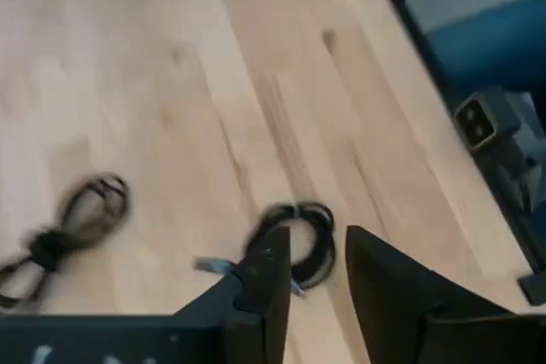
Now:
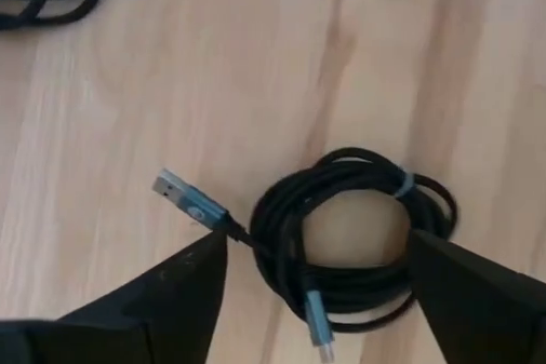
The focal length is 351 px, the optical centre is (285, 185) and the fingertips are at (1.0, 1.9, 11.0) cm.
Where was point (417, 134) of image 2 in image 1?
[295, 189]
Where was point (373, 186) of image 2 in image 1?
[288, 217]
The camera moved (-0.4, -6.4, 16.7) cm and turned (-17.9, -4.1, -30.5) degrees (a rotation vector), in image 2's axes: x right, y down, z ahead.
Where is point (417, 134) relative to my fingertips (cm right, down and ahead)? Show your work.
Same point in image 1: (295, 189)
Lens distortion: small
With the camera's turn undone = (295, 189) rotated by (17.9, 4.1, 30.5) degrees = (346, 93)
Parallax in x = 346 - 417 = -71 px
Pixels from centre = 346 - 285 = 61 px
Depth = (focal length * move right - pixels from centre * move ahead) / parallax = (351 * (-0.4) - 61 * 16.7) / (-71) = (-140.4 - 1018.7) / (-71) = -1159.1 / (-71) = 16.3 cm
Right of the camera = (x - centre x) * depth / focal length = (417 - 285) * 16.3 / 351 = 6.1 cm
Down from the camera = (y - centre y) * depth / focal length = (134 - 185) * 16.3 / 351 = -2.4 cm
From the fingertips = (right, down, depth) - fingertips = (6.1, -2.4, 16.3) - (1.0, 1.9, 11.0) = (5.1, -4.3, 5.3) cm
If I closed now, would that point be between the fingertips? no
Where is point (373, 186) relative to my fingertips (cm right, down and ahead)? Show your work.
Same point in image 1: (288, 217)
Lens distortion: small
With the camera's turn undone = (288, 217) rotated by (17.9, 4.1, 30.5) degrees = (325, 115)
Parallax in y = 115 - 186 = -71 px
Pixels from centre = 115 - 185 = -70 px
Depth = (focal length * move down - pixels from centre * move ahead) / parallax = (351 * (-6.4) - (-70) * 16.7) / (-71) = (-2246.4 - (-1169)) / (-71) = -1077.4 / (-71) = 15.2 cm
Right of the camera = (x - centre x) * depth / focal length = (373 - 285) * 15.2 / 351 = 3.8 cm
Down from the camera = (y - centre y) * depth / focal length = (186 - 185) * 15.2 / 351 = 0.0 cm
From the fingertips = (right, down, depth) - fingertips = (3.8, 0.0, 15.2) - (1.0, 1.9, 11.0) = (2.8, -1.9, 4.2) cm
If I closed now, would that point be between the fingertips? no
